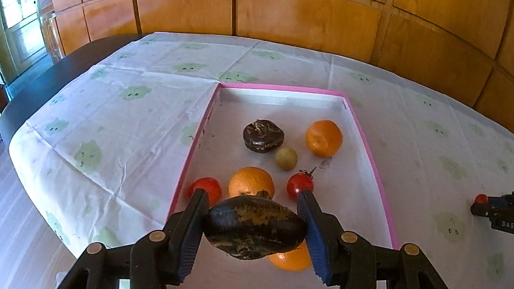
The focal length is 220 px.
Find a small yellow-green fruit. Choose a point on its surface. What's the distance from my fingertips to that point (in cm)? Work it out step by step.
Where the fingertips would meet: at (252, 192), depth ≈ 13.1 cm
Small yellow-green fruit: at (286, 159), depth ≈ 22.2 cm
Forward = object depth - fingertip depth = 22.2 - 13.1 = 9.1 cm
Right of the fingertips ≈ 3.5 cm
Down from the fingertips ≈ -1.0 cm
Total distance = √(forward² + right² + down²) = √(9.1² + 3.5² + (-1.0)²) = 9.8 cm
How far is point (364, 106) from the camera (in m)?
0.335
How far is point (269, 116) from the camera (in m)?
0.298
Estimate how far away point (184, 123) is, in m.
0.287
